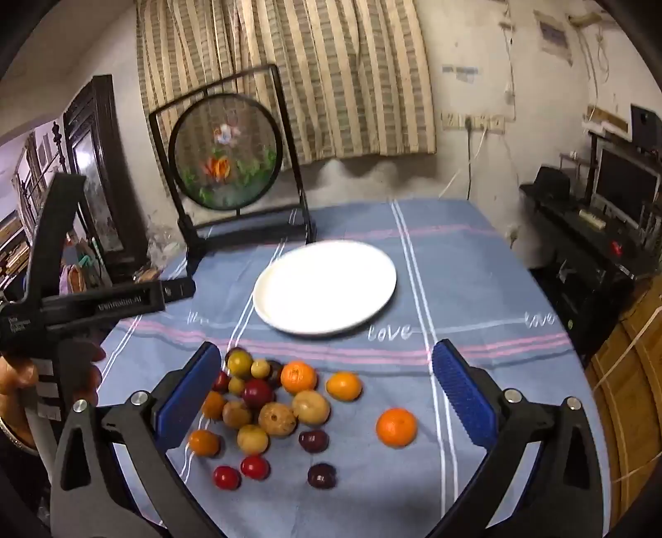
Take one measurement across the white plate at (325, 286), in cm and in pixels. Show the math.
True size ≈ 25.9 cm
Edges: (254, 305), (395, 270)
Size in pixels = √((395 − 254)² + (305 − 270)²) = 145 px
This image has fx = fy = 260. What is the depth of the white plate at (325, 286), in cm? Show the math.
Depth = focal length × true size ÷ size in pixels = 260 × 25.9 ÷ 145 = 46.4 cm
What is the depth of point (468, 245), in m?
0.488
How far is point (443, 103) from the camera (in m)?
0.889
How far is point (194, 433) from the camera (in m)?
0.241
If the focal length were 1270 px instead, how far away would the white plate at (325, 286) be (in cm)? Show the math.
Depth = focal length × true size ÷ size in pixels = 1270 × 25.9 ÷ 145 = 226.8 cm
